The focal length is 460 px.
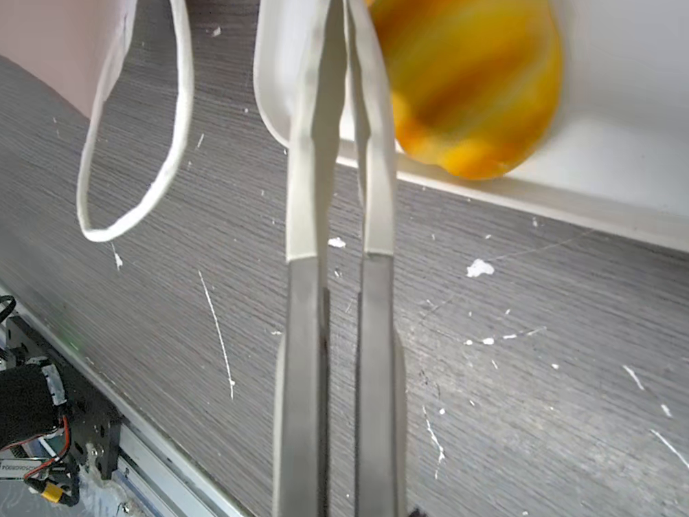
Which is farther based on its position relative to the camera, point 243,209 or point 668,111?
point 243,209

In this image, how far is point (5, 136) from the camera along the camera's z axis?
0.447 m

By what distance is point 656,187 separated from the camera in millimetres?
152

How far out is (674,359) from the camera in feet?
0.507

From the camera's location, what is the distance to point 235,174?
269mm

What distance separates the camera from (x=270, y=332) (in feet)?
0.869

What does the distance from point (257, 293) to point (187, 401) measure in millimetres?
107

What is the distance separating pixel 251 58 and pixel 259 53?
0.023 metres

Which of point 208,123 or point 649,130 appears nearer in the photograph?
point 649,130

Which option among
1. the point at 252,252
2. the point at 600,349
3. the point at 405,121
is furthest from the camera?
the point at 252,252

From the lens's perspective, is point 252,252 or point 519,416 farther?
point 252,252

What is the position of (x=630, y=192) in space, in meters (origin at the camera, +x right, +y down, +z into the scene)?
(0.096, -0.020, 0.157)

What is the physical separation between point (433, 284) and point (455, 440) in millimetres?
66

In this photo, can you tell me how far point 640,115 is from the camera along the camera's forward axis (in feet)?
0.502

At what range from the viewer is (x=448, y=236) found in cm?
19.8

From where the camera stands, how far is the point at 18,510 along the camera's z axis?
0.515m

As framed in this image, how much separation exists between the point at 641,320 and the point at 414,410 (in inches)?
3.96

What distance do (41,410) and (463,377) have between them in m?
0.371

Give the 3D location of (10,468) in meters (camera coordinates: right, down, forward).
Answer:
(-0.282, 0.167, 0.382)

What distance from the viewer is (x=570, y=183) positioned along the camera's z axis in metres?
0.166

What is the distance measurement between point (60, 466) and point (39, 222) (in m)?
0.206

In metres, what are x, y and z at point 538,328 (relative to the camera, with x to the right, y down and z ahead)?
(0.075, 0.026, 0.179)

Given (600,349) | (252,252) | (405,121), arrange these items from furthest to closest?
(252,252) → (600,349) → (405,121)
